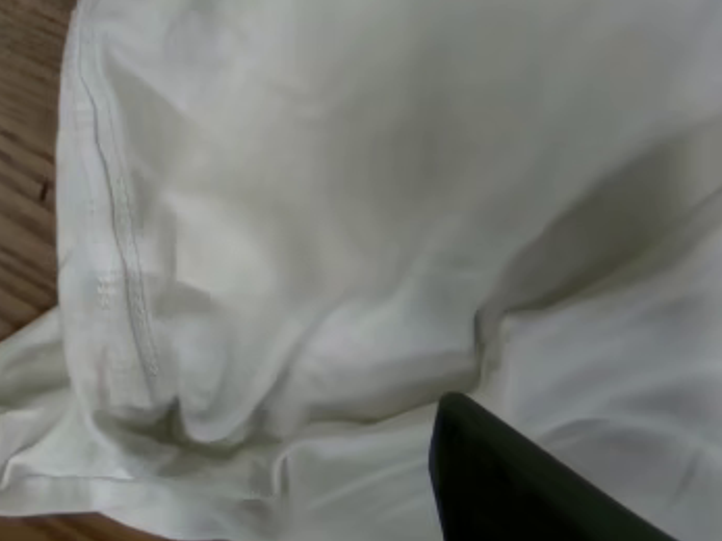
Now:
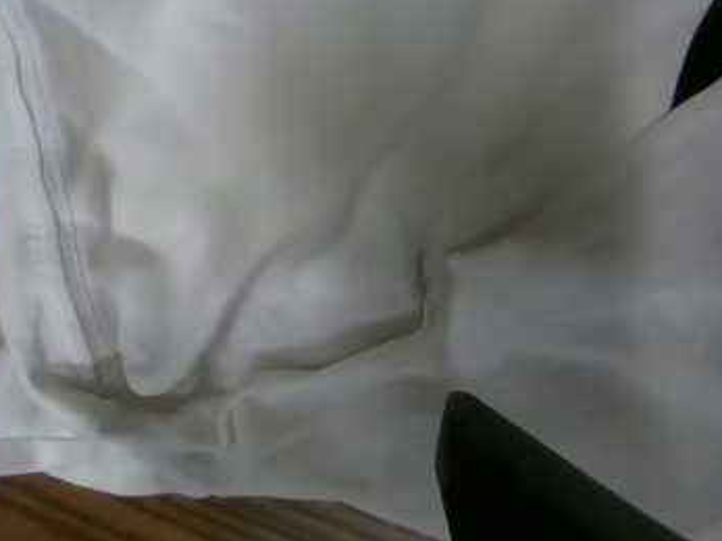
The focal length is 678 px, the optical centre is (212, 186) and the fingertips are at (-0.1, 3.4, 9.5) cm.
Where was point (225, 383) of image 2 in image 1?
[280, 433]
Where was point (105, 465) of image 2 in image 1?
[159, 508]
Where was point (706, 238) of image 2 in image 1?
out of view
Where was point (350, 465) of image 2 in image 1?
[401, 521]
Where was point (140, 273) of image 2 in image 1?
[202, 322]
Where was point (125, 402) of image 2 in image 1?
[182, 447]
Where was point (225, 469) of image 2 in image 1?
[277, 519]
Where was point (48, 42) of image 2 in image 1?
[126, 103]
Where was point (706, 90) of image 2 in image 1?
out of view
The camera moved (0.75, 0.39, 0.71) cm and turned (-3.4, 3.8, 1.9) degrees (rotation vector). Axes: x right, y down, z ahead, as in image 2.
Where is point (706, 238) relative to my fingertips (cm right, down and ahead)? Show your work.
In image 1: out of view, so can't triangulate
Depth by eye ~ 14.3 cm
Right of the camera ~ 10.6 cm
Down from the camera ~ 1.1 cm
Offset = (right, down, depth) - fingertips = (10.6, 1.1, 14.3) - (-0.1, 3.4, 9.5) = (10.7, -2.3, 4.8) cm
Is that point where the fingertips would close? no
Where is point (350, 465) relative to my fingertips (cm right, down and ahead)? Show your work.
In image 1: (401, 521)
Lens distortion: small
With the camera's turn undone = (401, 521) rotated by (3.4, -3.8, -1.9) degrees = (359, 462)
Disparity in x = 359 - 350 = 9 px, too small to triangulate
Depth by eye ~ 17.1 cm
Right of the camera = (x - centre x) * depth / focal length = (350 - 212) * 17.1 / 678 = 3.5 cm
Down from the camera = (y - centre y) * depth / focal length = (465 - 186) * 17.1 / 678 = 7.0 cm
Offset = (right, down, depth) - fingertips = (3.5, 7.0, 17.1) - (-0.1, 3.4, 9.5) = (3.6, 3.6, 7.6) cm
Is that point where the fingertips would close? no
